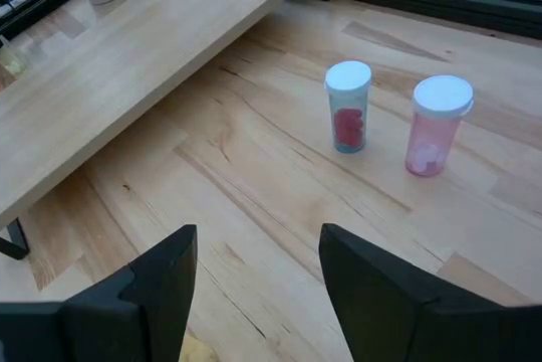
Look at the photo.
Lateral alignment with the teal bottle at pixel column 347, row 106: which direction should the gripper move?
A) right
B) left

A)

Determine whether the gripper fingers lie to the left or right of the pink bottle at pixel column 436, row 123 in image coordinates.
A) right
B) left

B)

